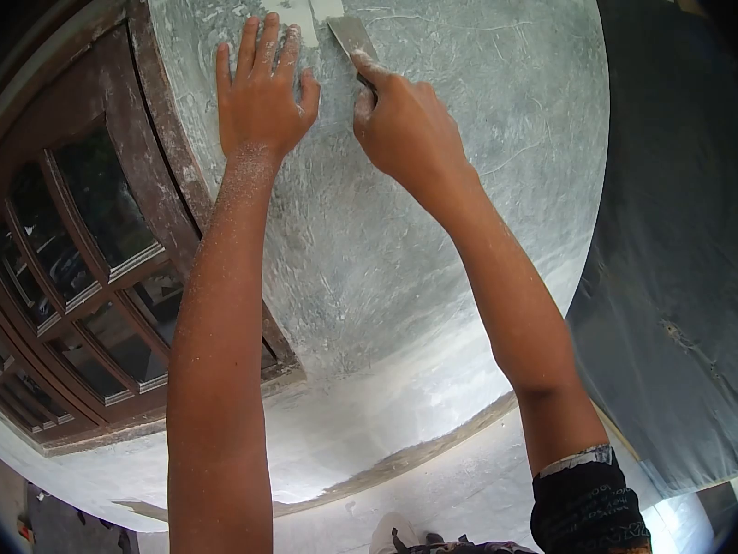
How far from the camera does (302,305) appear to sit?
0.406m

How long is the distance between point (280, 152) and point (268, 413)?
1.635ft

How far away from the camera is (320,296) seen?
41.1cm

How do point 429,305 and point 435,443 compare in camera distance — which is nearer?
point 429,305

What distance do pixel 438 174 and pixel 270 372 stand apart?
46.8cm

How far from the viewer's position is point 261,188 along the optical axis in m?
0.225

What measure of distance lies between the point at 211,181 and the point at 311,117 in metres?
0.128

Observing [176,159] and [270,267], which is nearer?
[176,159]

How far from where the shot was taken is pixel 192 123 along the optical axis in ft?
0.731

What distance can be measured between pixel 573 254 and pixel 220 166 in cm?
88.3

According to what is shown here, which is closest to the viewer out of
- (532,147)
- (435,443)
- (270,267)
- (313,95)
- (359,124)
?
(359,124)

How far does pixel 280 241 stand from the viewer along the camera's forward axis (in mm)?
341

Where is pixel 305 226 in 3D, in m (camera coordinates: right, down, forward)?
(-0.079, -0.063, 0.345)

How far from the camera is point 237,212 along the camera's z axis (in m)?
0.204

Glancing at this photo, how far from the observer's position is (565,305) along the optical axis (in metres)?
0.844

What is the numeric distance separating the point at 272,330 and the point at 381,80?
0.395 m

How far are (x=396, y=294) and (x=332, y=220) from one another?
177 millimetres

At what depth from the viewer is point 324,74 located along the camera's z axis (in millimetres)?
251

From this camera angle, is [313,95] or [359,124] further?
[313,95]

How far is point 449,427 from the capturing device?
1.030 meters

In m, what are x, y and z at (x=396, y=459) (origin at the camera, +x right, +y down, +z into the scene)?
(0.123, 0.785, 1.034)

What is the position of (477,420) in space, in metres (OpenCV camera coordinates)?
(0.535, 0.695, 1.178)

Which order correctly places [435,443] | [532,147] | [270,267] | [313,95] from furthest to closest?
[435,443] → [532,147] → [270,267] → [313,95]
